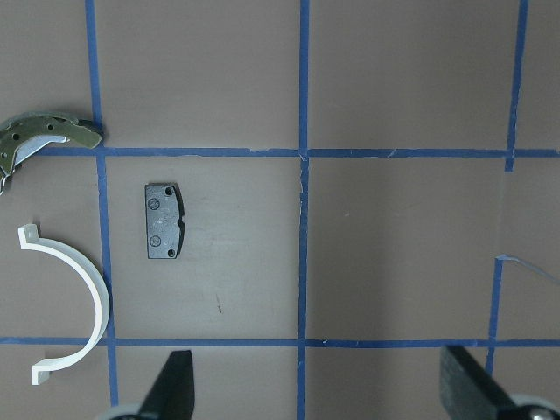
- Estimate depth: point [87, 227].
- 490 mm.
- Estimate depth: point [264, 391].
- 523 mm.
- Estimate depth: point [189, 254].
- 495 mm.
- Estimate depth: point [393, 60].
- 459 mm.
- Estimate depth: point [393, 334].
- 510 mm.
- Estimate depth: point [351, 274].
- 498 mm.
